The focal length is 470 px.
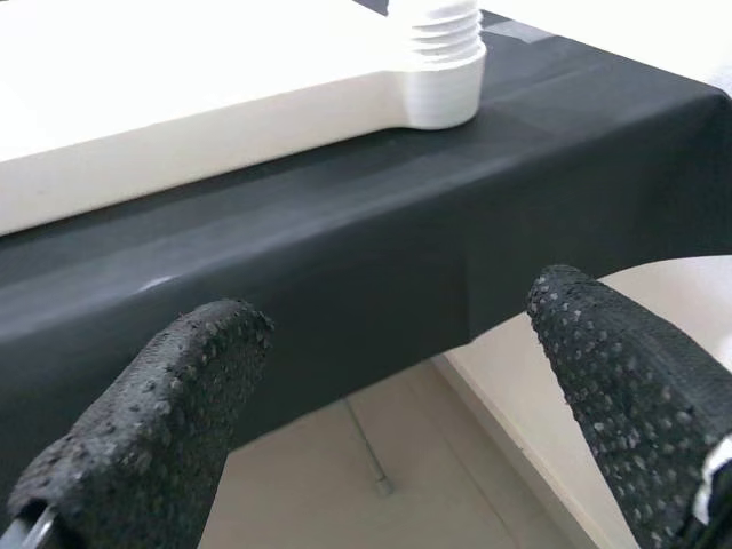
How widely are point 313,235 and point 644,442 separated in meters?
0.148

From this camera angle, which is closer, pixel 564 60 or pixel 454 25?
pixel 454 25

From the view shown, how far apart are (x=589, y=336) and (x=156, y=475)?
0.069 metres

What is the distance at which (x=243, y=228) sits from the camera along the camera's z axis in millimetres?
200

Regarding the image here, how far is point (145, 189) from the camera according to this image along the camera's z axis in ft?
0.730

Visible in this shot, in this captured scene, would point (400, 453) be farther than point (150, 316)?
Yes

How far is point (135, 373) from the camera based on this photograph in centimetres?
6.7

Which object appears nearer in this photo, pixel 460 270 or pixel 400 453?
pixel 460 270

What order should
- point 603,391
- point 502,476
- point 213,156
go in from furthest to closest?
1. point 502,476
2. point 213,156
3. point 603,391

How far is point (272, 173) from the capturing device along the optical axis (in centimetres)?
23.2

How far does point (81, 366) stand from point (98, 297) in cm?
2.7

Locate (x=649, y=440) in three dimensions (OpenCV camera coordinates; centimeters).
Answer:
(3.9, 2.4, 6.5)

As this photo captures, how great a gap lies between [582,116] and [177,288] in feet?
0.735

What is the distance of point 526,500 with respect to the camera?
30.60 inches

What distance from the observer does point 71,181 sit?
0.207 m

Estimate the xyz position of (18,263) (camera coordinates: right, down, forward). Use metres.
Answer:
(-0.149, -0.004, 0.195)

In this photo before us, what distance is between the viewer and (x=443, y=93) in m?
0.242

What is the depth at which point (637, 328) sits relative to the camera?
2.81 inches

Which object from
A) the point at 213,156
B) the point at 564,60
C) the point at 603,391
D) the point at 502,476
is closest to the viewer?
the point at 603,391

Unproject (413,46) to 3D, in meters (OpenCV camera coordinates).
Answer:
(0.022, -0.114, 0.232)

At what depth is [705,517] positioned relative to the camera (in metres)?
0.057

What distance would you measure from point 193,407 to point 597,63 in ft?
1.095

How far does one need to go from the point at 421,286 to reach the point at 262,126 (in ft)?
0.365
